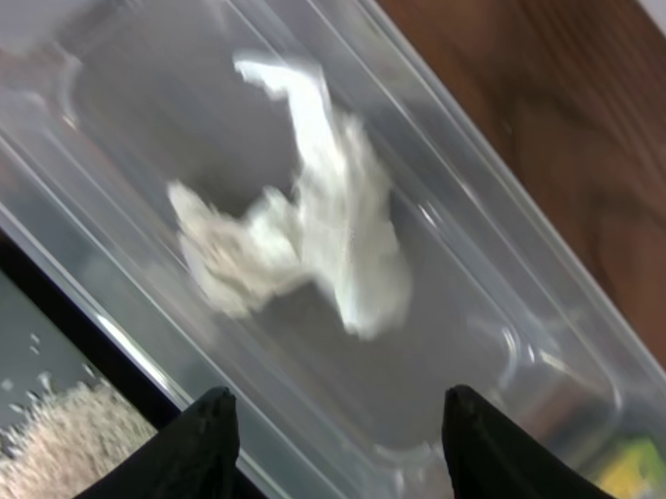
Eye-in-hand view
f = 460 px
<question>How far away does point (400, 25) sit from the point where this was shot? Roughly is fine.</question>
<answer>261 millimetres.</answer>
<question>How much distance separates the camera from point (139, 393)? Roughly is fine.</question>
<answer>247 millimetres.</answer>
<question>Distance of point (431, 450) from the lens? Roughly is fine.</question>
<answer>264 millimetres.</answer>
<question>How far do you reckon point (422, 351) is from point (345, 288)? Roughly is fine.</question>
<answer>63 millimetres.</answer>
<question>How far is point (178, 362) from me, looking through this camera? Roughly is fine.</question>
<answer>248 millimetres.</answer>
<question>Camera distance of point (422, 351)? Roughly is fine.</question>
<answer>260 millimetres.</answer>
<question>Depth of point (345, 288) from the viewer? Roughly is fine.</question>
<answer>238 millimetres.</answer>
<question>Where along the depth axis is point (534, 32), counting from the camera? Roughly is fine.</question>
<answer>271 millimetres.</answer>
